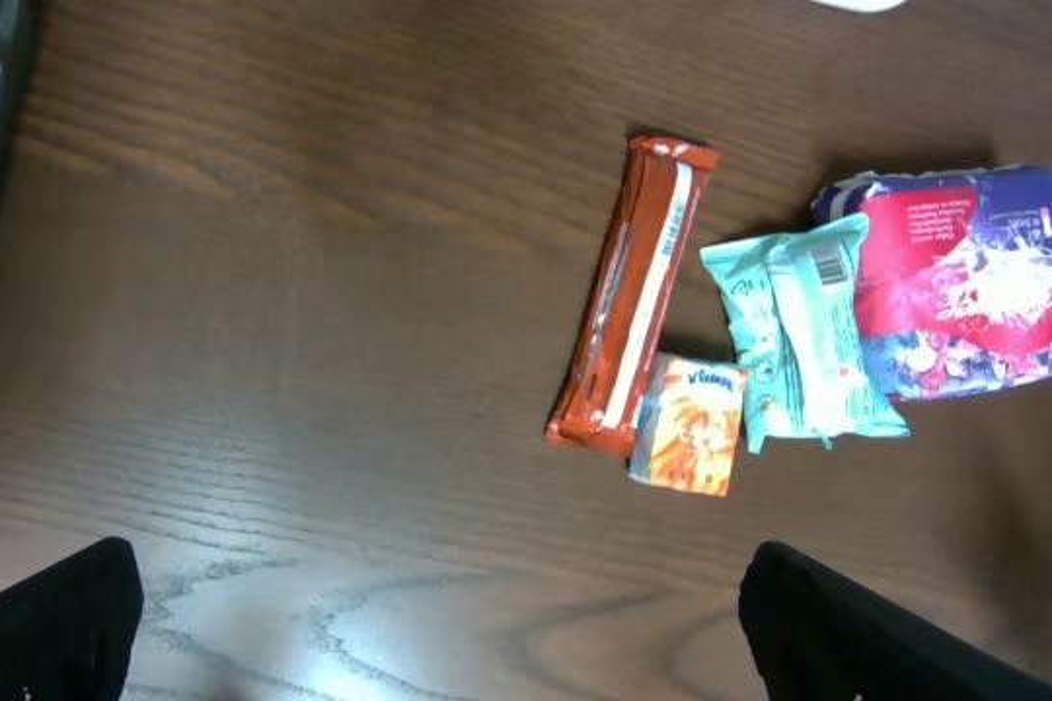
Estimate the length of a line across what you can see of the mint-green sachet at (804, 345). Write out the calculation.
Real size ≈ 11.7 cm
Edges: (784, 234), (822, 439)
Size in pixels = sqrt((822 - 784)^2 + (439 - 234)^2) = 208 px
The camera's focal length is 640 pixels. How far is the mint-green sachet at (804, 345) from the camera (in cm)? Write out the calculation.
Distance = focal length * real size / size in pixels = 640 * 11.7 / 208 = 36.0 cm
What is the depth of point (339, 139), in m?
0.33
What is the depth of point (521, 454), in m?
0.36
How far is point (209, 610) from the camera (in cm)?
32.9
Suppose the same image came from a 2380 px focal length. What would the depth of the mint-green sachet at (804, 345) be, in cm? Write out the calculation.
Distance = focal length * real size / size in pixels = 2380 * 11.7 / 208 = 133.9 cm
